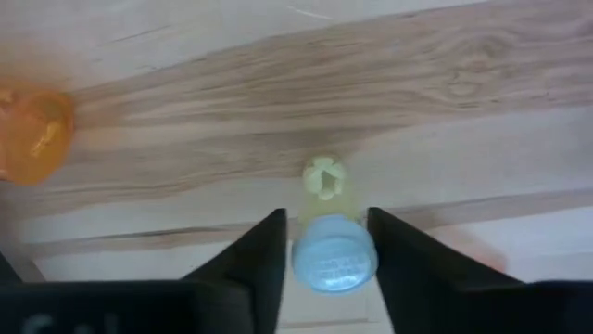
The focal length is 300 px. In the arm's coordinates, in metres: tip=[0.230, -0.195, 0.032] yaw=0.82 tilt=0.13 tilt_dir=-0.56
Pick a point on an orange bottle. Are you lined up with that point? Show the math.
Orange bottle: pixel (35, 109)
Where the gripper would land: (327, 222)
Offset right in the picture ≈ -0.116 m
Offset up in the picture ≈ 0.034 m
Picture right, in the arm's axes = (cos(yaw), sin(yaw)) = (cos(0.82), sin(0.82)) = (0.682, 0.731)
Picture up, in the arm's axes = (-sin(yaw), cos(yaw)) = (-0.731, 0.682)
Move = offset right × picture right + offset up × picture up = -0.116 × (0.682, 0.731) + 0.034 × (-0.731, 0.682) = (-0.104, -0.062) m
Goal = tip + move = (0.230, -0.195) + (-0.104, -0.062) = (0.126, -0.257) m
Distance to move = √((-0.104)² + (-0.062)²) = 0.121 m
Lined up (within 0.02 m)? 0.121 ≥ 0.02, so no
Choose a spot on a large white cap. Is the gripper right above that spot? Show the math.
Large white cap: pixel (334, 254)
Where the gripper would land: (327, 222)
Offset right in the picture ≈ 0.000 m
Offset up in the picture ≈ 0.006 m (measured in the arm's xy plane; from this camera angle, the point appears below the landing spot)
Picture right, in the arm's axes = (cos(yaw), sin(yaw)) = (cos(0.82), sin(0.82)) = (0.682, 0.731)
Picture up, in the arm's axes = (-sin(yaw), cos(yaw)) = (-0.731, 0.682)
Move = offset right × picture right + offset up × picture up = 0.000 × (0.682, 0.731) + 0.006 × (-0.731, 0.682) = (-0.004, 0.004) m
Goal = tip + move = (0.230, -0.195) + (-0.004, 0.004) = (0.226, -0.191) m
Distance to move = √((-0.004)² + 0.004²) = 0.006 m
Lined up (within 0.02 m)? 0.006 < 0.02, so yes
